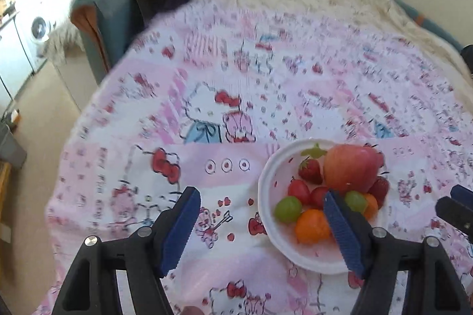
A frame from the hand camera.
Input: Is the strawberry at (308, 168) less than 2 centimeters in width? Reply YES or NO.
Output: NO
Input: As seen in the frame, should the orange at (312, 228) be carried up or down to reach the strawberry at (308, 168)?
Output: up
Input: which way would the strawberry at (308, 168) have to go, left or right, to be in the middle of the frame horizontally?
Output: left
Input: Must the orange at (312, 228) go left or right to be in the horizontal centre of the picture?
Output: left
